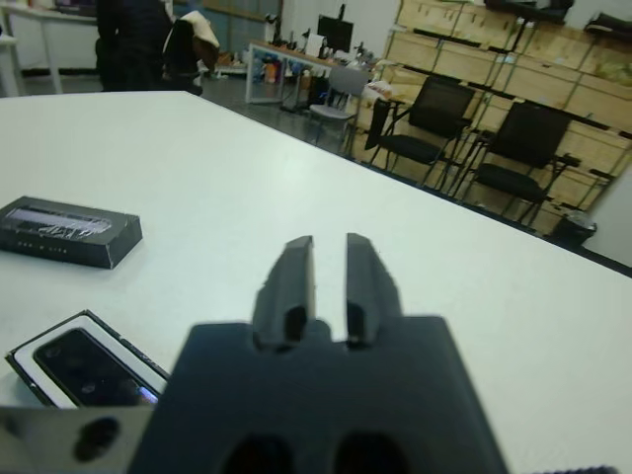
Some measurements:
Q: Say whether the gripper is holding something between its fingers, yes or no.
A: No, there is nothing between its fingers.
Q: For pixel <397, 211> and pixel <205, 131>, whose distance to the camera is larger? Answer in JSON.
A: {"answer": "pixel <205, 131>"}
Q: Nearer to camera: pixel <43, 264>, or pixel <481, 159>? Answer in JSON.
A: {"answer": "pixel <43, 264>"}
Q: Give me the depth of the point @ <70, 231>. [centimeters] Answer in JSON.
A: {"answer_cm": 25.2}
Q: is pixel <286, 207> further away than 60 centimeters from cam
Answer in JSON.
A: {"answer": false}
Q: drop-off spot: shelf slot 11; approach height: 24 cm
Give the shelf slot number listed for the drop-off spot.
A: Shelf slot 11
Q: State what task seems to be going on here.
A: The gripper seems to be about to work with the boxes on the white table, though the exact task isn't clear.
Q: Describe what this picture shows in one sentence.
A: A dark gripper reaches over a large white tabletop holding a dark box and an open box with a phone-like item, with chairs and a desk in the room behind.
